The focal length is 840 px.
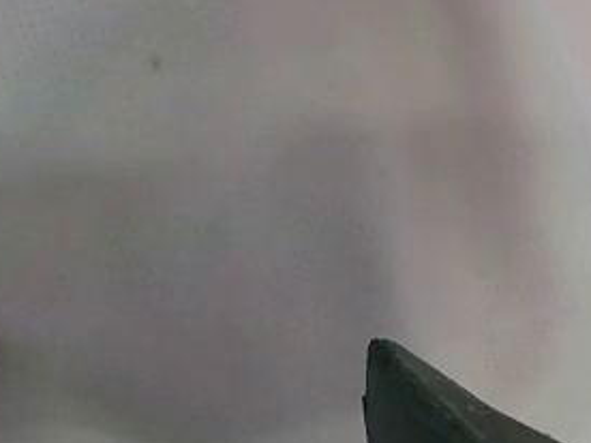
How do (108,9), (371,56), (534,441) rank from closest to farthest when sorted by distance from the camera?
(534,441) → (108,9) → (371,56)

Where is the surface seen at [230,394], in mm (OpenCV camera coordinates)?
(-14, 36, 173)

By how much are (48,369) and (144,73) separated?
5.9 cm

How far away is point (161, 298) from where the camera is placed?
6.40 inches

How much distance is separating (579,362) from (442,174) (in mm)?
64

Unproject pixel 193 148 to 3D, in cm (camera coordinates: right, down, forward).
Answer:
(-1.9, -1.4, 15.8)

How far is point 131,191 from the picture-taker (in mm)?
155

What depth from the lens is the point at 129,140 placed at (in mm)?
153

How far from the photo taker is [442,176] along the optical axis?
0.595ft

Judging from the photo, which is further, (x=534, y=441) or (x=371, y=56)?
(x=371, y=56)

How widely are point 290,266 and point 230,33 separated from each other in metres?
0.048

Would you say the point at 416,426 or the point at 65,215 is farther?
the point at 65,215

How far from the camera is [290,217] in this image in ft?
0.556

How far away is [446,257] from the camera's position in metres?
0.187

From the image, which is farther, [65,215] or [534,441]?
[65,215]

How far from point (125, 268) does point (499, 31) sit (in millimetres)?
91

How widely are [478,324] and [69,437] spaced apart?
9.4cm

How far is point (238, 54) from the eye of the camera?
0.158m

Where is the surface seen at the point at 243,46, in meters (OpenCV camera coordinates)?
(-0.010, -0.033, 0.158)

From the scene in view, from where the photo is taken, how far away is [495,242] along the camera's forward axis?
0.626ft

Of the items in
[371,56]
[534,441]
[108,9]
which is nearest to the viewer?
[534,441]

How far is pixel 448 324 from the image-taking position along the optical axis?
191 millimetres

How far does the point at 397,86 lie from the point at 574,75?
0.141ft
